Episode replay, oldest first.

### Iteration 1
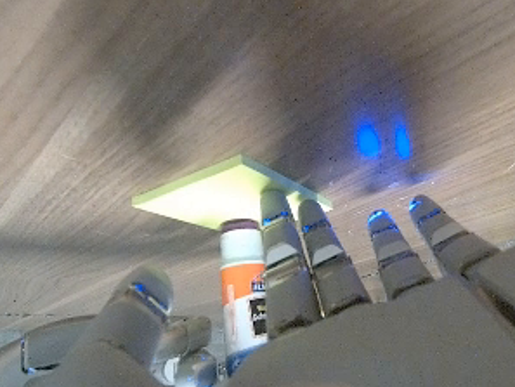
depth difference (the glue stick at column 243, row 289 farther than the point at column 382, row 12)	12.5 cm
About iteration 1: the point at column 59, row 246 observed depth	31.0 cm

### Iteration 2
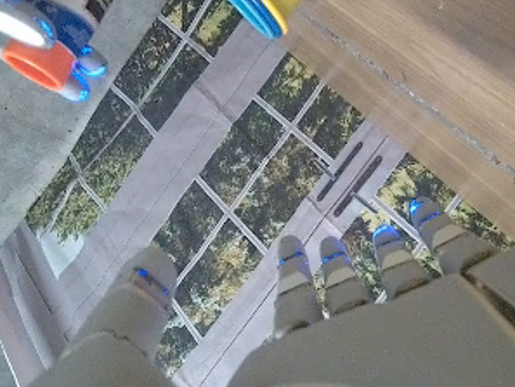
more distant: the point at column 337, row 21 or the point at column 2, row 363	the point at column 2, row 363
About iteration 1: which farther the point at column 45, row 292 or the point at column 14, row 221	the point at column 45, row 292
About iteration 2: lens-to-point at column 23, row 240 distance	110.3 cm
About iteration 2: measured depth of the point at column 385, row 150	64.9 cm
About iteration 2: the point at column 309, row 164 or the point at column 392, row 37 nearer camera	the point at column 392, row 37
